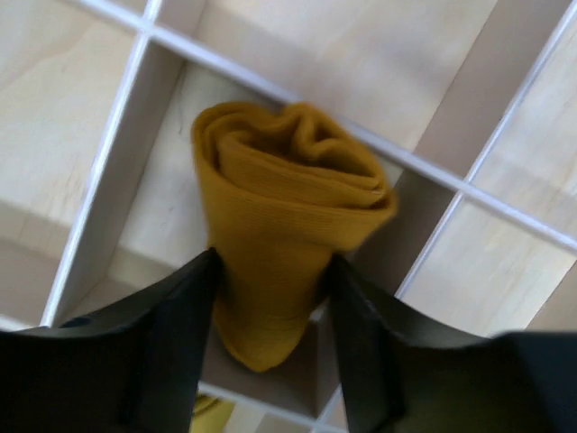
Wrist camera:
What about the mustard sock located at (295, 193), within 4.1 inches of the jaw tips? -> Yes.
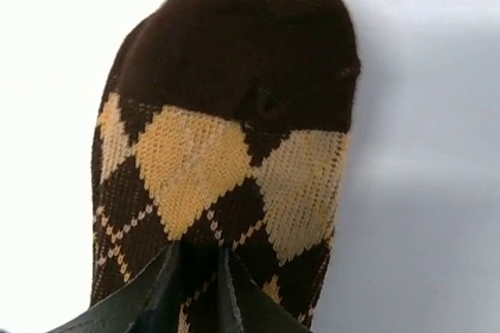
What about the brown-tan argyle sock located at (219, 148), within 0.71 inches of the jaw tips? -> No.
